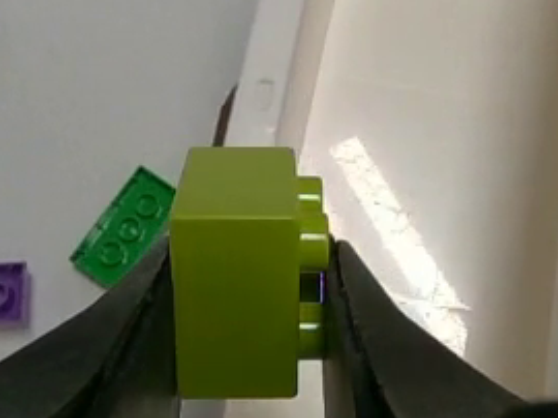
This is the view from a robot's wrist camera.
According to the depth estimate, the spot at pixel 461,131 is 284 millimetres from the camera.
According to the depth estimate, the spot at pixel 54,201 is 452 millimetres from the camera.
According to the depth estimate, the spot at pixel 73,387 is 82 millimetres from the camera.
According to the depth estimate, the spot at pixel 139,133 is 461 millimetres from the camera.
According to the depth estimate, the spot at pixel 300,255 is 132 millimetres from the camera.
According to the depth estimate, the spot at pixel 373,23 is 296 millimetres from the camera.
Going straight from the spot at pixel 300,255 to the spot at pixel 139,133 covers 343 millimetres.
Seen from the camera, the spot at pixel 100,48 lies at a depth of 475 millimetres.
